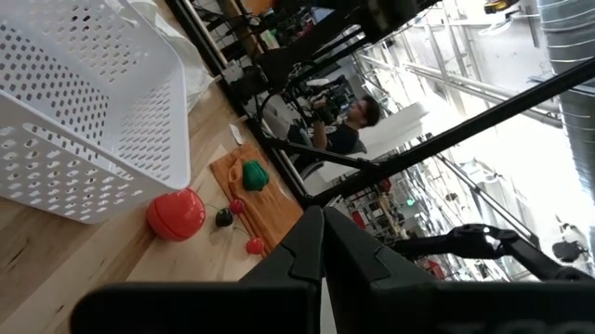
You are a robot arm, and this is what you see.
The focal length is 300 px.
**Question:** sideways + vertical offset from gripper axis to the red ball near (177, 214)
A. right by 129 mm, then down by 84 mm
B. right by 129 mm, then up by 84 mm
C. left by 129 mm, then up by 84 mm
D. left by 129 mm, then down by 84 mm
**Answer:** D

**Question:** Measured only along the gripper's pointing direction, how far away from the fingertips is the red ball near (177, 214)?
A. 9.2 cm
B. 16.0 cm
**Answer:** B

